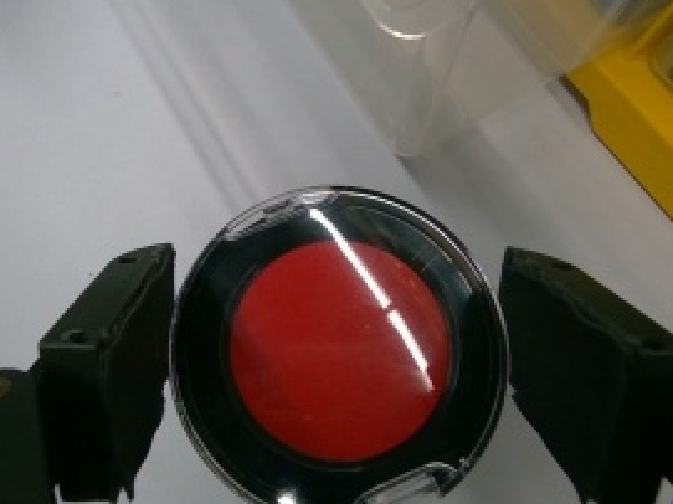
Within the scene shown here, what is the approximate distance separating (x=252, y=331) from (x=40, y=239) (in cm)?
13.8

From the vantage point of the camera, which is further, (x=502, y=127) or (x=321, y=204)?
(x=502, y=127)

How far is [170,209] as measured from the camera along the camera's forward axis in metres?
0.190

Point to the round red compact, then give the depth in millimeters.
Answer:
[341,353], 83 millimeters

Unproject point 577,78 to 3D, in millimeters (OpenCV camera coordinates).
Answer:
(87, -63, 204)

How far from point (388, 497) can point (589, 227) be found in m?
0.154

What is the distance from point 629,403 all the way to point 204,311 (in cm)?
5.8

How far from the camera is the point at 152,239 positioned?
0.186 metres

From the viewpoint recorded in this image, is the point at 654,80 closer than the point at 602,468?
No

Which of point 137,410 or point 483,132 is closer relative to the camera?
point 137,410

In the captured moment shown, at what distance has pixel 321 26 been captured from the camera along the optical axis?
0.218 metres

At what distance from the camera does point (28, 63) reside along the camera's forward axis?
0.669 ft

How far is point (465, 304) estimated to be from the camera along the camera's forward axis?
0.284 feet

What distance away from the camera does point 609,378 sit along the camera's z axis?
0.235ft

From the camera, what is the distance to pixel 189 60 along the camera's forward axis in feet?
0.686

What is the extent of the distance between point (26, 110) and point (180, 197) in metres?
0.073

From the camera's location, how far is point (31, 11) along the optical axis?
0.692 ft

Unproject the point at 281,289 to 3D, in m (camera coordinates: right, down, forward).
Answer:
(-0.009, 0.006, 0.084)

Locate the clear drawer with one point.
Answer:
(428, 43)
